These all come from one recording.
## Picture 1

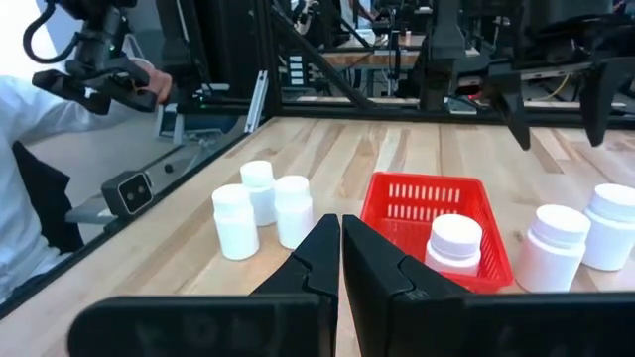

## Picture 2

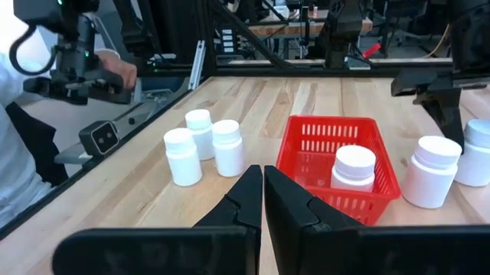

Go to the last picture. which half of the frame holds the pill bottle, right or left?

right

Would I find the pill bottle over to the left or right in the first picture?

right

